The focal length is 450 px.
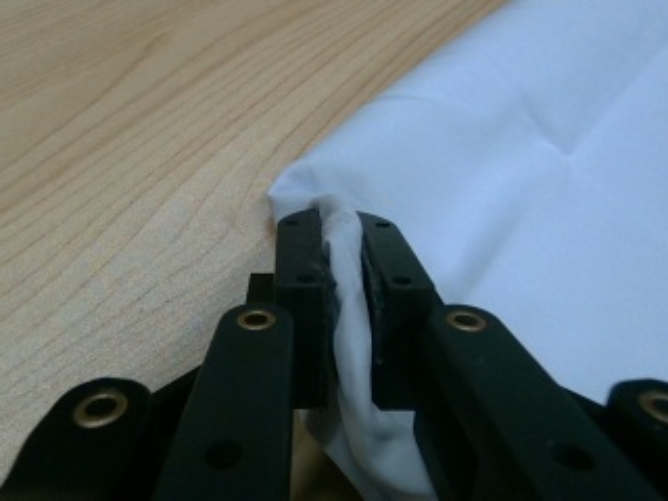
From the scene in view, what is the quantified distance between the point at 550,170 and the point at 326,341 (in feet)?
0.287

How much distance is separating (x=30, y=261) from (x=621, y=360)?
0.440 ft

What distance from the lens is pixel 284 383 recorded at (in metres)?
0.059

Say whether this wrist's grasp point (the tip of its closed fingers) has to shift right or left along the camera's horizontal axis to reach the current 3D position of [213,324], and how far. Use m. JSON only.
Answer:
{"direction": "left", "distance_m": 0.029}

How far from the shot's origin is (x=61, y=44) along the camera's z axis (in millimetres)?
138

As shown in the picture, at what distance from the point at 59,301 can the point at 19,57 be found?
88mm

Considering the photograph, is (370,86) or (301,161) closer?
(301,161)

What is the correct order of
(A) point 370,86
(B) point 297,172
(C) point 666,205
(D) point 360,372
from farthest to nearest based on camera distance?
(A) point 370,86
(C) point 666,205
(B) point 297,172
(D) point 360,372

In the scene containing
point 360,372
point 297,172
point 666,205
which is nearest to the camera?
point 360,372

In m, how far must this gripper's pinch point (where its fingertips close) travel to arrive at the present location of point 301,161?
0.029

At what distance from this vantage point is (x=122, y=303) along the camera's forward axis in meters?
0.101

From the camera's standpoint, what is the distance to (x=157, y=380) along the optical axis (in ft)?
0.310

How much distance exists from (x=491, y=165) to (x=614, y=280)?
4.0 cm

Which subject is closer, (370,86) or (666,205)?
(666,205)

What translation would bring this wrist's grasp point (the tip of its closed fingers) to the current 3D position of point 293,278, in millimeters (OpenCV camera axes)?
(-8, -2, -36)

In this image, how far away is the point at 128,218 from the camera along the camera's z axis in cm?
11.2

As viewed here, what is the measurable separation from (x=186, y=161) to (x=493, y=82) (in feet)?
0.310

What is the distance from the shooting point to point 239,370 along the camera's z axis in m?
0.061

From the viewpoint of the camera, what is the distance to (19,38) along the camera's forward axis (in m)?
0.137

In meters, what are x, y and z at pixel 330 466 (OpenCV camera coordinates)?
(-0.001, 0.040, 0.083)

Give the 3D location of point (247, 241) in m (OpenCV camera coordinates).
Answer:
(-0.022, -0.002, 0.115)

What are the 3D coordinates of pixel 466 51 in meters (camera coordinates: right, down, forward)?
(0.041, -0.062, 0.143)

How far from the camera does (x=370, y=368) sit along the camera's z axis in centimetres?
7.9

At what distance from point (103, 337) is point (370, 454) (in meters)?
0.063

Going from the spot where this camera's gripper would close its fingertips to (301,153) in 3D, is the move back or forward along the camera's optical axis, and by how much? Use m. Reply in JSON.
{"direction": "forward", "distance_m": 0.020}

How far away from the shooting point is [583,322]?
101 millimetres
